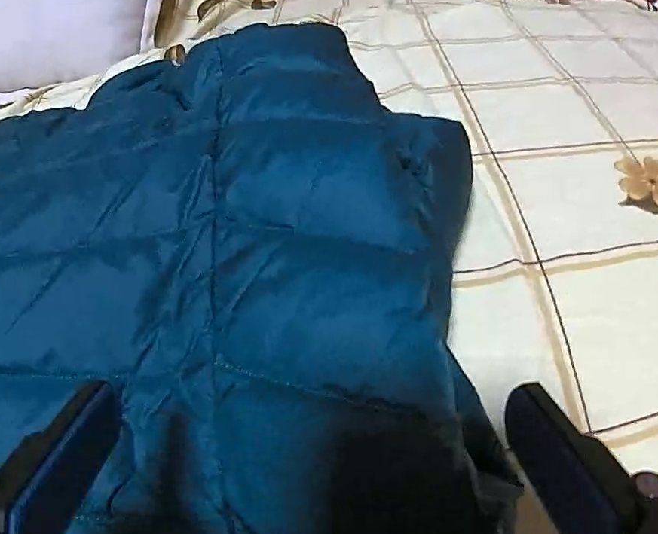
In this image, the depth of pixel (41, 96) is roughly 20 inches.
Going straight from pixel (646, 143) to pixel (350, 409) covers 12 inches.
Between pixel (646, 143) and pixel (559, 349), the more distant from the lens is pixel (646, 143).
Of pixel (263, 330) and pixel (5, 50), the one in front from the camera's view is pixel (263, 330).
The depth of pixel (322, 196) is 7 inches.
Pixel (350, 409) has a depth from the camera of 5 inches.
Between pixel (263, 330) and pixel (322, 196), the distance is 2 inches.
